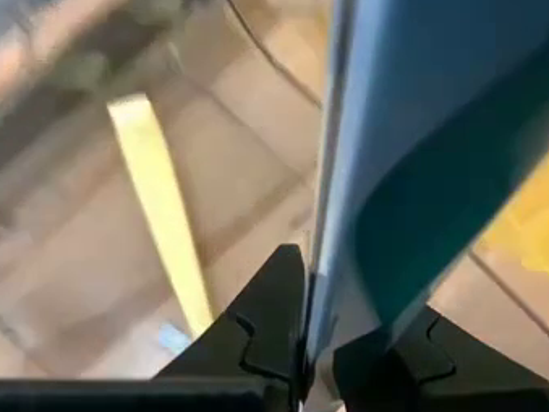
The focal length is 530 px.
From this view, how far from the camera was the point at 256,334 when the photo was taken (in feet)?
0.231

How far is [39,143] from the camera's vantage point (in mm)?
235

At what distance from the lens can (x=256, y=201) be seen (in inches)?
9.61

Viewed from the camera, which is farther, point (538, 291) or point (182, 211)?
point (538, 291)

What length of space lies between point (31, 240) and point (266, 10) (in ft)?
0.497

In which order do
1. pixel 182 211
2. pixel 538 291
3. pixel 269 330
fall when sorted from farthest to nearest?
1. pixel 538 291
2. pixel 182 211
3. pixel 269 330

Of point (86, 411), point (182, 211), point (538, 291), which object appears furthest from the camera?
point (538, 291)

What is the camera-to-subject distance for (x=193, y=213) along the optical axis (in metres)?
0.241

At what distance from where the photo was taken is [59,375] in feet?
0.779

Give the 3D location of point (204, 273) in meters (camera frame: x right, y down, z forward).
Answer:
(-0.032, 0.031, 0.241)

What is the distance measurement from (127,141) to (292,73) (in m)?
0.083

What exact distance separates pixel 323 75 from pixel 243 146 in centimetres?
5.0

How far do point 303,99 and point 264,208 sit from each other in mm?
54

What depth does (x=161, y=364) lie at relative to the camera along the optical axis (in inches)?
9.46

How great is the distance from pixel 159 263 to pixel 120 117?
6.8cm

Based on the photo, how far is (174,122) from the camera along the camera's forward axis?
0.788 ft

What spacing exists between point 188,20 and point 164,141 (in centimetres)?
6.2

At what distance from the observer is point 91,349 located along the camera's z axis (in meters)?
0.239

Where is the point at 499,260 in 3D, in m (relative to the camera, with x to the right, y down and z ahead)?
(0.108, 0.026, 0.253)

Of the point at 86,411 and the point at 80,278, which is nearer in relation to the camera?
the point at 86,411

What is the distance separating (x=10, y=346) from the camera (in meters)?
0.236

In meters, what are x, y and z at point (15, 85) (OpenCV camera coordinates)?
(-0.116, -0.054, 0.230)

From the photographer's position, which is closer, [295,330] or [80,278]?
[295,330]
